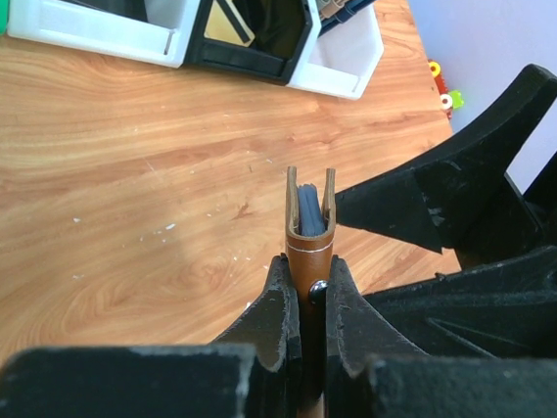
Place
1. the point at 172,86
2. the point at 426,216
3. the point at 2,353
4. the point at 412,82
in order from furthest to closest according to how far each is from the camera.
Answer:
the point at 412,82 > the point at 172,86 > the point at 2,353 > the point at 426,216

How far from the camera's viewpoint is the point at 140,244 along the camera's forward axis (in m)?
0.336

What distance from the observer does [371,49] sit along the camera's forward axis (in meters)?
0.489

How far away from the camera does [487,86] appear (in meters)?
0.729

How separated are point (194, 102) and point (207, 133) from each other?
3.1cm

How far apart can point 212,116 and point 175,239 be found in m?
0.127

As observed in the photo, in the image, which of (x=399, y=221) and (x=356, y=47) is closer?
(x=399, y=221)

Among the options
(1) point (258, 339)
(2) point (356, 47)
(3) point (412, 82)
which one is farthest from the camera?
(3) point (412, 82)

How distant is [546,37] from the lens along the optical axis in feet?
2.116

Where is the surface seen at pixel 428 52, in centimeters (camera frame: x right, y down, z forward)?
(28.7, -30.0, 79.0)

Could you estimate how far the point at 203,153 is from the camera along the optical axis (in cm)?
39.2

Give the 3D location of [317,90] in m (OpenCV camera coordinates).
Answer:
(0.045, -0.132, 0.474)

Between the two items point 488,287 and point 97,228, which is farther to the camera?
point 97,228

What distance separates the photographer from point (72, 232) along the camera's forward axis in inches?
12.15

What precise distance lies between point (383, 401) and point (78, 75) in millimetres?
364

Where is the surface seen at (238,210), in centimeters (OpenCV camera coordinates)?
(-3.7, 0.2, 40.3)

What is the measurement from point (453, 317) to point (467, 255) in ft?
0.281

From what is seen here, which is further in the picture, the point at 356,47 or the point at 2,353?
the point at 356,47

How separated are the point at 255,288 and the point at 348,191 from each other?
0.215 metres

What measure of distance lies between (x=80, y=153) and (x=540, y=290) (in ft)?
1.017

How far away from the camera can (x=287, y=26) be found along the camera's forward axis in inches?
17.15

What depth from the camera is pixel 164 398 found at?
0.106 feet

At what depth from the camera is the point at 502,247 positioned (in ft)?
0.607
